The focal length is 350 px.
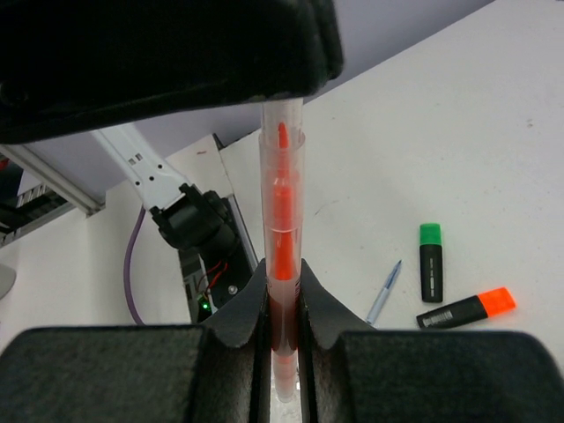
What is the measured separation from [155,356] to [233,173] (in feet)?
2.122

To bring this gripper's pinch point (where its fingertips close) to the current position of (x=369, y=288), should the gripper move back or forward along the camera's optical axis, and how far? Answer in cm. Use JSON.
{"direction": "forward", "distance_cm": 30.5}

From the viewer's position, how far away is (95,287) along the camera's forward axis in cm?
61.2

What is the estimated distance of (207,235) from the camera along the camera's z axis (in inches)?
18.63

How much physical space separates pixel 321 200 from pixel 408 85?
0.285 meters

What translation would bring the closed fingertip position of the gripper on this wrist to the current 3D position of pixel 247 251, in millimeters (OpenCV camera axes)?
(-64, 37, 397)

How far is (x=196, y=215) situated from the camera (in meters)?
0.446

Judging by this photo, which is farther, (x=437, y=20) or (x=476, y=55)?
(x=437, y=20)

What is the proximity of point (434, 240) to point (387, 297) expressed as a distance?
0.314 ft

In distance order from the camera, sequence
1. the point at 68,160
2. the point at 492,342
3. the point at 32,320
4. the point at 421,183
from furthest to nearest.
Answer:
the point at 68,160, the point at 32,320, the point at 421,183, the point at 492,342

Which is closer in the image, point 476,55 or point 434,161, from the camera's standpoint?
point 434,161

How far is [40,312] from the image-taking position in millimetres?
626

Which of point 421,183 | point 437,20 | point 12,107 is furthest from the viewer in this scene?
point 437,20

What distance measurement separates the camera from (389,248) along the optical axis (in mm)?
476

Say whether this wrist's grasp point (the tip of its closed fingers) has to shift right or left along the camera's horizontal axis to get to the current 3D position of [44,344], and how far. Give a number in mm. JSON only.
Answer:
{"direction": "left", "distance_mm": 22}

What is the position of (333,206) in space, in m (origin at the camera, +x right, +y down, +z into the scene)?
(0.070, -0.016, 0.545)

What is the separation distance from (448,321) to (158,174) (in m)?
0.384

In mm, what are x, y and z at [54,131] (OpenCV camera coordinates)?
(-51, -18, 74)

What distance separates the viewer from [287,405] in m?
0.404

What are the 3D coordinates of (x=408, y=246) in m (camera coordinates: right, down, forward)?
(0.162, 0.040, 0.468)

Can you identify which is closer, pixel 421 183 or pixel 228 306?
pixel 228 306

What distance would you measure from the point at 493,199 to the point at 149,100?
0.501 metres

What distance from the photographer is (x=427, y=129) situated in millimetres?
566

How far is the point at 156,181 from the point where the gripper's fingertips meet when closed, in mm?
327

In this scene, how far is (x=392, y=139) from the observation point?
58.0cm

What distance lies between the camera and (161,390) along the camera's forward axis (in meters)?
0.030

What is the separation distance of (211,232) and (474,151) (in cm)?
40.3
